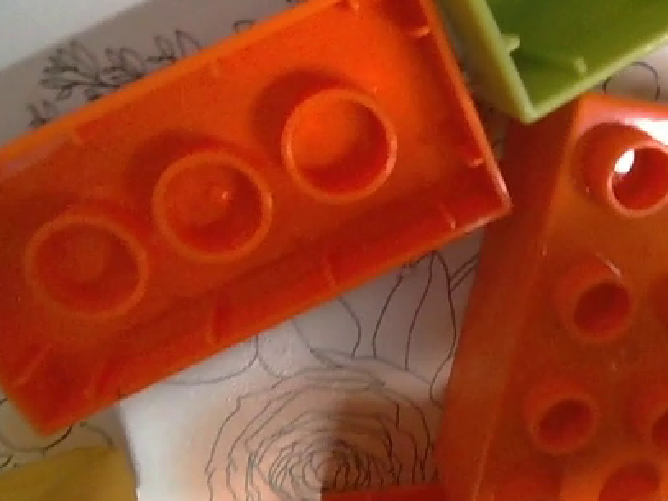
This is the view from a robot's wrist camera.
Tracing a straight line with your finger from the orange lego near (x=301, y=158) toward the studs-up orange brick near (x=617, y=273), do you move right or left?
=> right
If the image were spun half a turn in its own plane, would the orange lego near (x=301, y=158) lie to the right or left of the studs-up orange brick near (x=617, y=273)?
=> right
